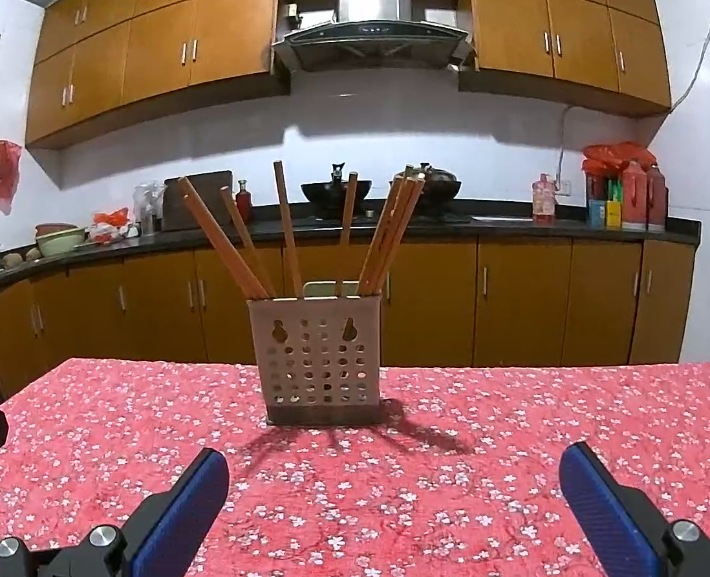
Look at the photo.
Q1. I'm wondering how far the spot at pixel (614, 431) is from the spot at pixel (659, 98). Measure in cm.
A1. About 208.5 cm, straight-line.

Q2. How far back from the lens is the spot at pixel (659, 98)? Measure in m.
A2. It's about 1.474 m away.

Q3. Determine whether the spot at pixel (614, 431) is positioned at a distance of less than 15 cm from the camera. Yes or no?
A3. no

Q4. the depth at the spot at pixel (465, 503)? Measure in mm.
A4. It's about 281 mm away.

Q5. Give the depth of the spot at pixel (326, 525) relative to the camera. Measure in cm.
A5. 26.8 cm or so.

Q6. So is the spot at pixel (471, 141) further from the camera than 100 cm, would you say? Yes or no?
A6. yes

